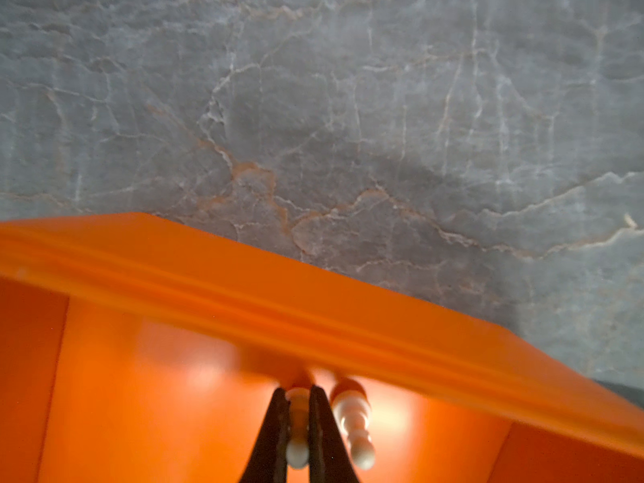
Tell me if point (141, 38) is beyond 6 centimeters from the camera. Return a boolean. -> true
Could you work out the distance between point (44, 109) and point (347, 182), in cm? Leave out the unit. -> 10.9
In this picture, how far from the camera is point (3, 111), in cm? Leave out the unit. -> 8.5
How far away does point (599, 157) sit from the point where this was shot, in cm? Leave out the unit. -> 11.1
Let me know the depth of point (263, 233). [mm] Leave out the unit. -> 100
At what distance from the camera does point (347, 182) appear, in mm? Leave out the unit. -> 101
